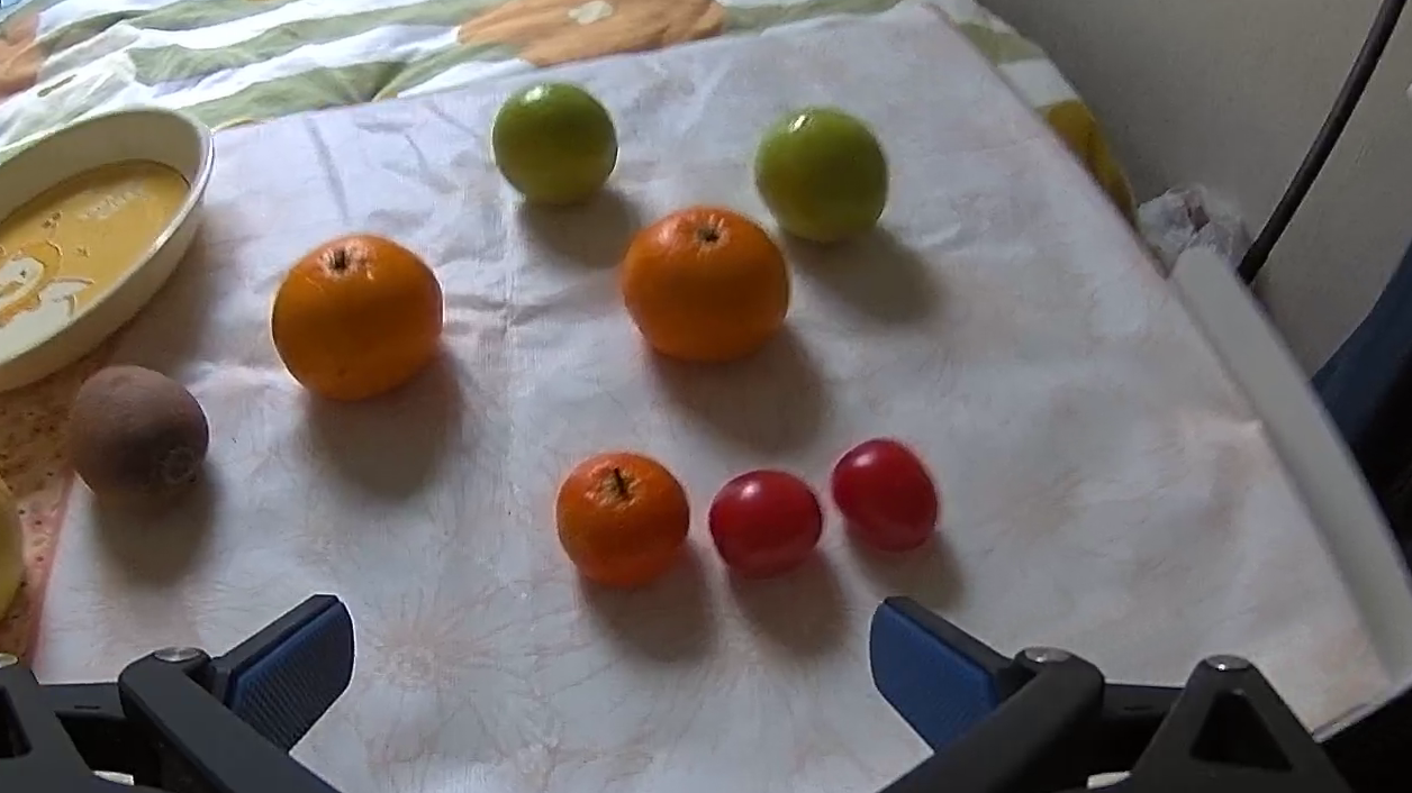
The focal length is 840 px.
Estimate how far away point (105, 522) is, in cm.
26.5
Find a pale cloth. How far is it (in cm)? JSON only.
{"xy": [1122, 513], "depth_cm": 24.1}
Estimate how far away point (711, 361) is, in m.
0.29
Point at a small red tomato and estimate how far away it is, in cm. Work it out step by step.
Position in the image: (766, 519)
Edge pixels: (714, 541), (819, 502)
Span in pixels = √((819 - 714)² + (541 - 502)²) = 112 px
Physical span ≈ 3.2 cm
Depth = focal length · physical span / span in pixels = 840 · 3.2 / 112 = 24.0 cm
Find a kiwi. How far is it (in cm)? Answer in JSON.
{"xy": [135, 422], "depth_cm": 25.0}
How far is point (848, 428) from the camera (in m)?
0.28
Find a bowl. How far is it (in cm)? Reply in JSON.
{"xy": [66, 240], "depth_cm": 36.6}
